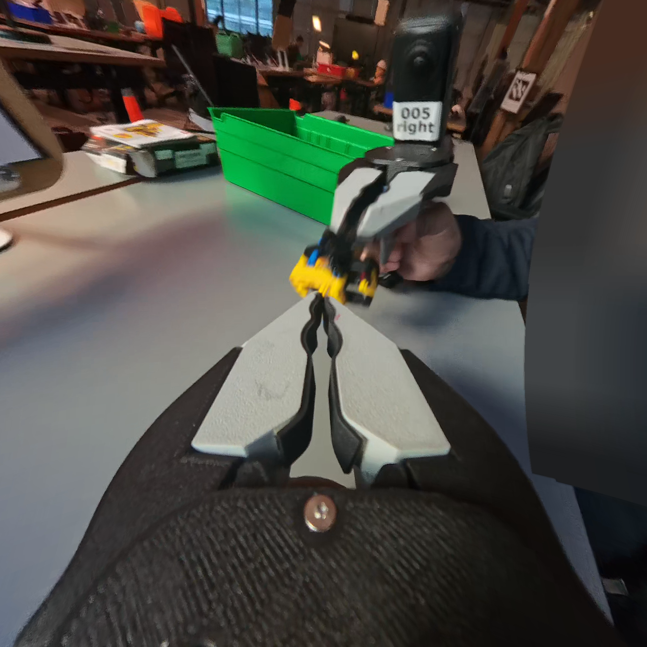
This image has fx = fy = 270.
> What's the distance to the spot at 163,266 from the camera position (m)?
0.287
> Tell me the distance from the viewpoint to the spot at 188,580. Report lengths in m.
0.042
> Looking at this photo, what's the depth of the spot at 412,184 (m)?
0.195
